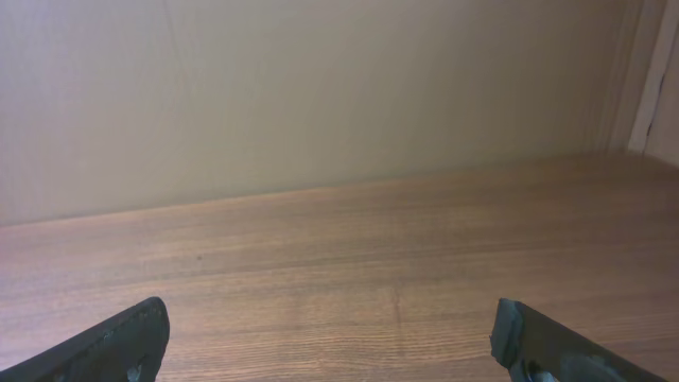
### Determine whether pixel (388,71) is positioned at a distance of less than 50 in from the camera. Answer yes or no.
Yes.

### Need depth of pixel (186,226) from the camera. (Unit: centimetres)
57.0 cm.

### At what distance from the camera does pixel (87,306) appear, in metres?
0.413 m.

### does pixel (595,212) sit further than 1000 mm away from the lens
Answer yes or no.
No.

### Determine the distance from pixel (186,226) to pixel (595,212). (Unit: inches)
23.8 in.

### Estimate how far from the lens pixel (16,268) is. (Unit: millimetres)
518 mm.

